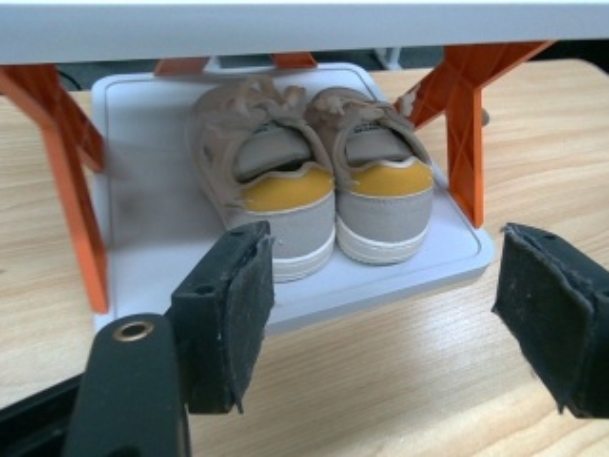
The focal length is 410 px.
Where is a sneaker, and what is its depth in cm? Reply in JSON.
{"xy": [261, 157], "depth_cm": 22.2}
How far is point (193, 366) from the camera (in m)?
0.072
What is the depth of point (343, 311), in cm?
23.8
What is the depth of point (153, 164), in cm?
28.4
